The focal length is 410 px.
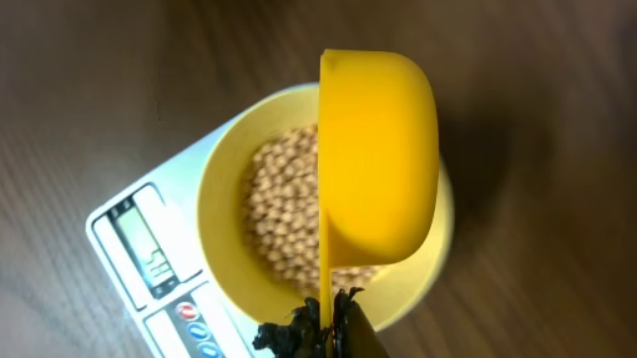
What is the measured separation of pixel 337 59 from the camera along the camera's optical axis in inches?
4.10

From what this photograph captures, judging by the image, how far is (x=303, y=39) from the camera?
281 mm

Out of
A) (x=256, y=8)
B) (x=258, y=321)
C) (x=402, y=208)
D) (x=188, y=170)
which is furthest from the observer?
(x=256, y=8)

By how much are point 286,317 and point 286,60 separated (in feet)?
0.564

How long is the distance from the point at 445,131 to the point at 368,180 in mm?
193

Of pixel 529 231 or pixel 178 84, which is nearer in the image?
pixel 529 231

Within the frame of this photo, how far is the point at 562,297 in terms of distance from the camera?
0.258m

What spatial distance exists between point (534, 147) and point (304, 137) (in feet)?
0.508

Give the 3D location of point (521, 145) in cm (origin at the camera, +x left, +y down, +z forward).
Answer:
(-13.4, -2.2, 26.6)

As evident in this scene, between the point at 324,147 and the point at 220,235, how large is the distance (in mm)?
129

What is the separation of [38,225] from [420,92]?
0.298m

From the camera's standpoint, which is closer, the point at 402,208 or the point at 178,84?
the point at 402,208

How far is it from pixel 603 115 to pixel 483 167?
0.085 metres

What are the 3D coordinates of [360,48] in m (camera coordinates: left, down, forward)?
(-0.029, -0.089, 0.278)

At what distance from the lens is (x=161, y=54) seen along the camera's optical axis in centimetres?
28.8

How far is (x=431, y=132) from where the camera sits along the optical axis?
10.0 cm

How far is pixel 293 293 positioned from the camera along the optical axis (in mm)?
221

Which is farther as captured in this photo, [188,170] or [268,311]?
[188,170]

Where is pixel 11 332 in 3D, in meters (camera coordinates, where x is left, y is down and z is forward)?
(0.220, 0.110, 0.283)

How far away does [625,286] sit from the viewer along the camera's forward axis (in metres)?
0.255

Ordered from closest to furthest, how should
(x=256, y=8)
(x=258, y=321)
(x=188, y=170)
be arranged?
1. (x=258, y=321)
2. (x=188, y=170)
3. (x=256, y=8)

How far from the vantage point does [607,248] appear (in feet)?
0.846

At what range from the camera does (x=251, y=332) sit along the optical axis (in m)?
0.248
